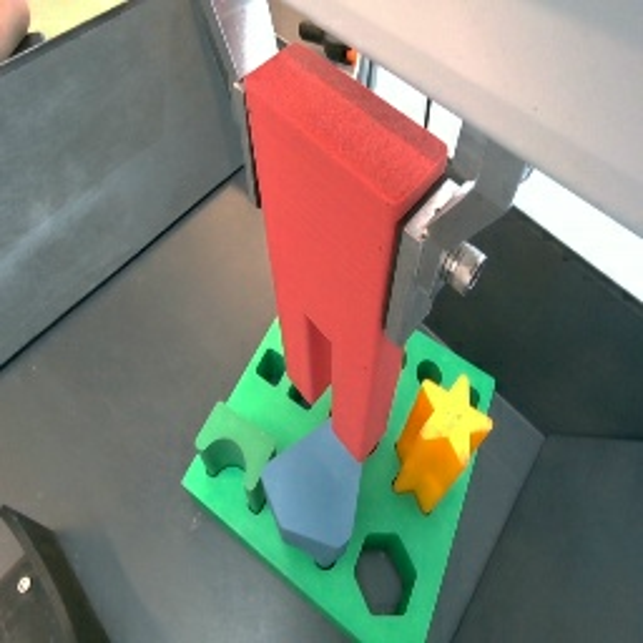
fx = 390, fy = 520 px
| the spot at pixel (86,214) depth from viewpoint | 49.3 centimetres. |
| the spot at pixel (177,167) vs the spot at pixel (463,624) closest | The spot at pixel (463,624). |
| the spot at pixel (300,197) distance to camera | 13.3 centimetres. |
| more distant: the spot at pixel (581,345) or the spot at pixel (232,21) | The spot at pixel (581,345). |
